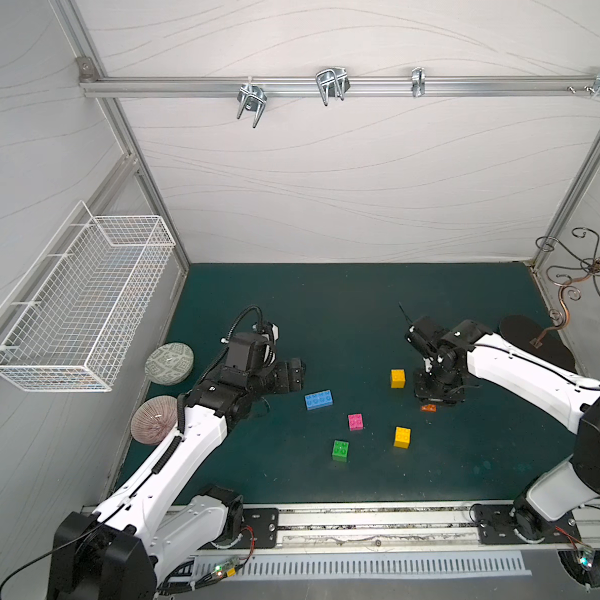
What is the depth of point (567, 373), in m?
0.506
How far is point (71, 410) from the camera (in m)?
0.742
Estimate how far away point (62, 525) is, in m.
0.399
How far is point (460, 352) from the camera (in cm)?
58.8
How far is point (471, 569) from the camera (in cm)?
71.2
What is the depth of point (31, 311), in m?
0.620
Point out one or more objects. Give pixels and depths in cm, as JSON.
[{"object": "blue long lego brick", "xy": [315, 401], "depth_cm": 91.6}, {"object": "yellow lego brick", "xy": [402, 436], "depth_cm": 83.5}, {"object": "pink lego brick", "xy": [356, 420], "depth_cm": 88.0}, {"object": "white slotted cable duct", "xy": [200, 567], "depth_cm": 71.0}, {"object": "metal scroll cup stand", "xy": [573, 276], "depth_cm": 81.6}, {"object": "grey green round plate", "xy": [167, 364], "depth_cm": 97.7}]
